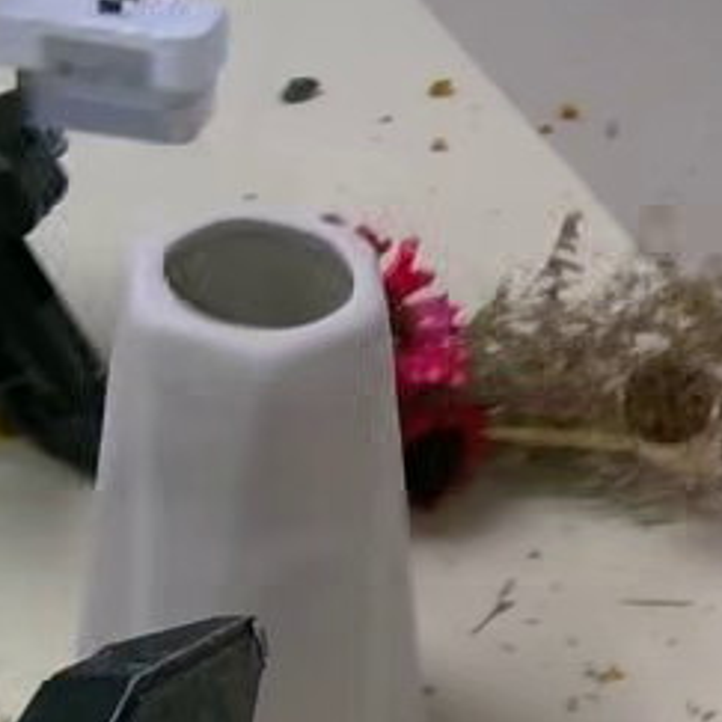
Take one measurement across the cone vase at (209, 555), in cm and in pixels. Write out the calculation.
Real size ≈ 5.8 cm
Opposite edges: (90, 564), (407, 541)
Apparent size = √((407 − 90)² + (564 − 541)²) = 318 px
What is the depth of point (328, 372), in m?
0.183
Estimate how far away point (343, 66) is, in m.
0.555
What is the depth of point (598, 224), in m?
0.496
